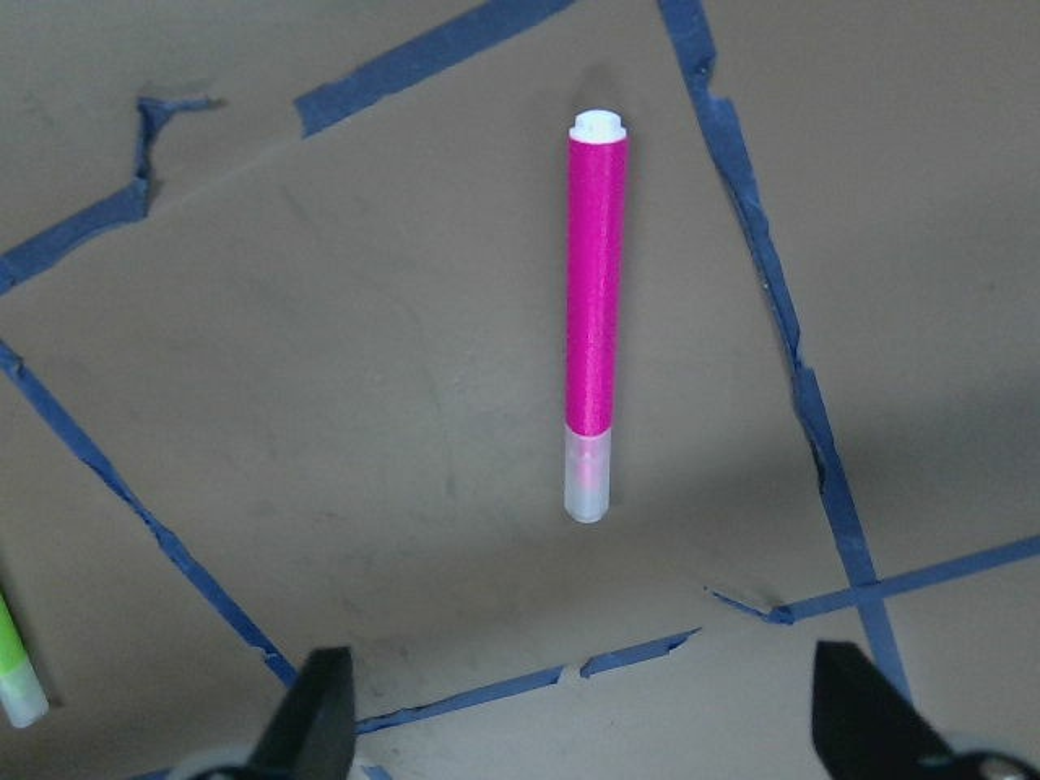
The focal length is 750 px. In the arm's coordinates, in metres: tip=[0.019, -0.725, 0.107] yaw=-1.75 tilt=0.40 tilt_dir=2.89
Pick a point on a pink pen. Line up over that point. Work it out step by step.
Pink pen: pixel (597, 134)
Going straight down, the gripper lands at: (569, 430)
Offset right in the image ≈ 0.005 m
Offset up in the image ≈ 0.093 m
Image right, in the arm's axes = (cos(yaw), sin(yaw)) = (cos(-1.75), sin(-1.75)) = (-0.178, -0.984)
Image up, in the arm's axes = (-sin(yaw), cos(yaw)) = (0.984, -0.178)
Move = offset right × image right + offset up × image up = 0.005 × (-0.178, -0.984) + 0.093 × (0.984, -0.178) = (0.091, -0.021) m
Goal = tip + move = (0.019, -0.725) + (0.091, -0.021) = (0.110, -0.746) m
Length of the move = √(0.091² + (-0.021)²) = 0.093 m
Lined up before moving (within 0.02 m)? 0.093 ≥ 0.02, so no
